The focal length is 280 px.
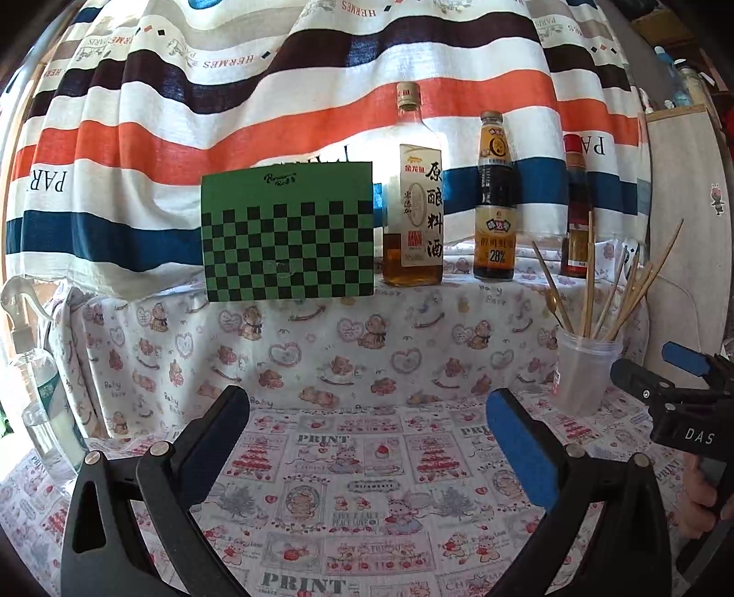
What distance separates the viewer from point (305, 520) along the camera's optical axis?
6.54 inches

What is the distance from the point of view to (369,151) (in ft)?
1.077

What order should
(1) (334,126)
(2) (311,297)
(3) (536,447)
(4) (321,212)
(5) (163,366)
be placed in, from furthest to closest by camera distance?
(1) (334,126) → (5) (163,366) → (2) (311,297) → (4) (321,212) → (3) (536,447)

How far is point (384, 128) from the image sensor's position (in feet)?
1.038

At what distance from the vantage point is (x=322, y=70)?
276 mm

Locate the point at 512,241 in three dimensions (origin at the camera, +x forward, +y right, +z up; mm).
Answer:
(336, 198, 88)

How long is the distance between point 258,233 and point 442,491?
0.286 meters

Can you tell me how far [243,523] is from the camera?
0.153m

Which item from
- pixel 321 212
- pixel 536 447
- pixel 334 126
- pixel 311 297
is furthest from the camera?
pixel 334 126

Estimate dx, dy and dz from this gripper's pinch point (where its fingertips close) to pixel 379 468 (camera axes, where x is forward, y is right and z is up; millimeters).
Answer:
(98, 13, -113)

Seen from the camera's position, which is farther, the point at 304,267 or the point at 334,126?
the point at 334,126

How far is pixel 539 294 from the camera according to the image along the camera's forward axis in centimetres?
32.0

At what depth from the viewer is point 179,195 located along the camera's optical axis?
0.949 feet

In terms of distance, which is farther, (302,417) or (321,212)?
(302,417)

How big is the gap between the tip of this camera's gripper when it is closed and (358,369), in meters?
0.182

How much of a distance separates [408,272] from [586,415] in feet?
0.973

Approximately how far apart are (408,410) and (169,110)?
0.523 metres

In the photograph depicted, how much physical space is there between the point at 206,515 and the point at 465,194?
47.0cm

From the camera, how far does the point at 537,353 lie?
33.7 cm

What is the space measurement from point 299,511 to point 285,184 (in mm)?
284

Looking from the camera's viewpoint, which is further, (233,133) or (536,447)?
(233,133)

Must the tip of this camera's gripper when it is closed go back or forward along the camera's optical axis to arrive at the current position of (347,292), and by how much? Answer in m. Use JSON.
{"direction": "forward", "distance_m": 0.145}

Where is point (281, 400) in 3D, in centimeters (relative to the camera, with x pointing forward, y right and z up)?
(32.1, -10.2, -11.4)

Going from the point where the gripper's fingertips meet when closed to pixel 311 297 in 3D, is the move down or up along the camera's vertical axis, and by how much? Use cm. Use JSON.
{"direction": "up", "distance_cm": 4.4}

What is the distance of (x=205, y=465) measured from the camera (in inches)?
2.63

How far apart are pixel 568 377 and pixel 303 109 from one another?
47.7cm

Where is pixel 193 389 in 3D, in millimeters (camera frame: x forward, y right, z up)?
(293, -214, -102)
